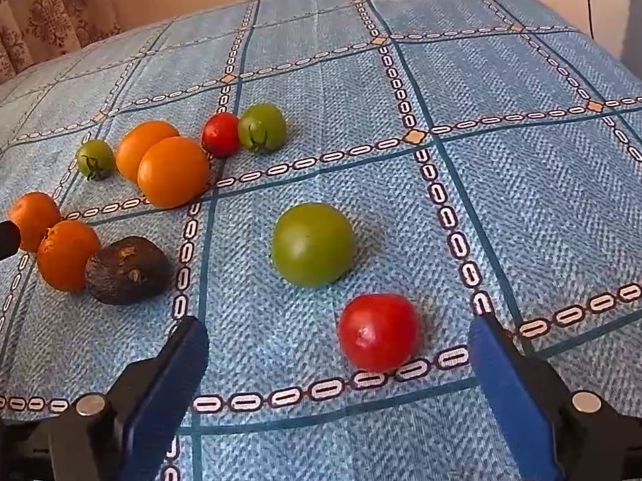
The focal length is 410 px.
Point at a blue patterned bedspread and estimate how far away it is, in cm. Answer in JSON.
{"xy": [500, 169], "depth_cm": 19.4}
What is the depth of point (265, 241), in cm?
19.4
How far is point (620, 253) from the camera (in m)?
0.146
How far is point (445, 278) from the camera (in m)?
0.161
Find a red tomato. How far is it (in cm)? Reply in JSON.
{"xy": [377, 325], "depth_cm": 12.9}
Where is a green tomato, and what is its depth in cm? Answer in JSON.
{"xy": [314, 244], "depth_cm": 15.4}
